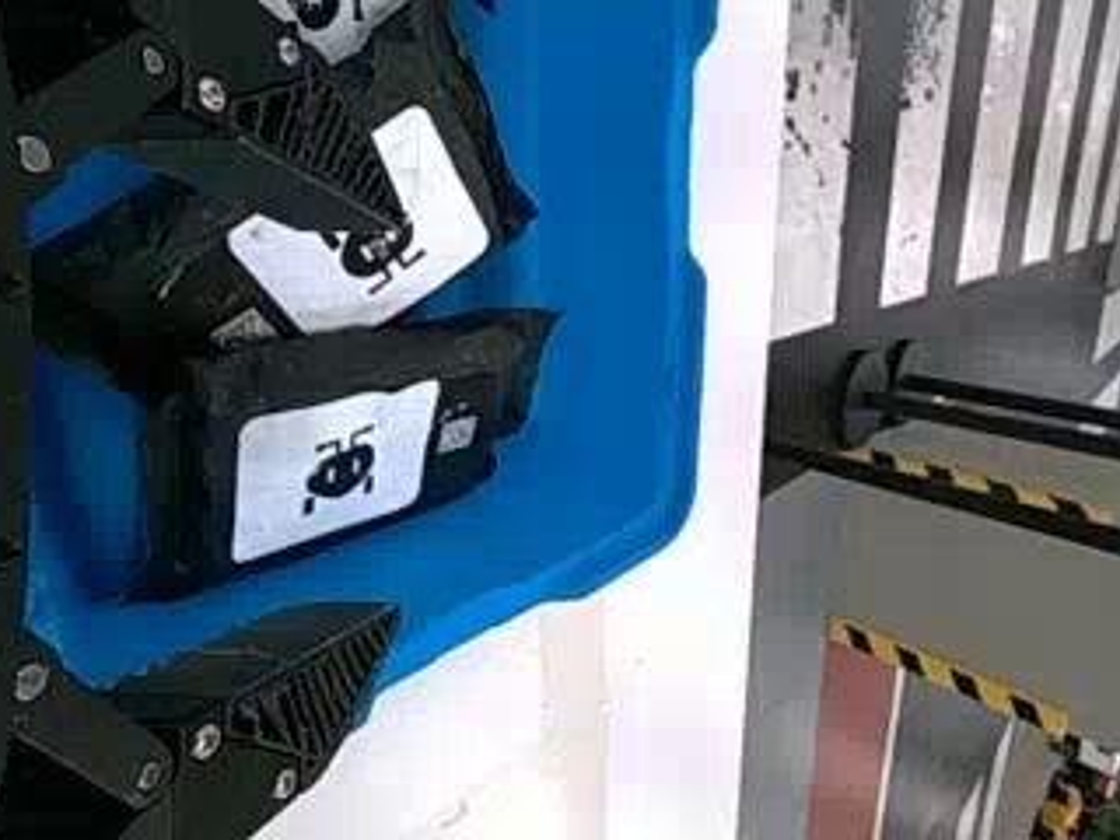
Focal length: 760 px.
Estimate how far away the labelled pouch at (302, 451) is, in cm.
24.8
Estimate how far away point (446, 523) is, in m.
0.30
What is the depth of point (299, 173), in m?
0.14
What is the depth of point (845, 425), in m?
2.46
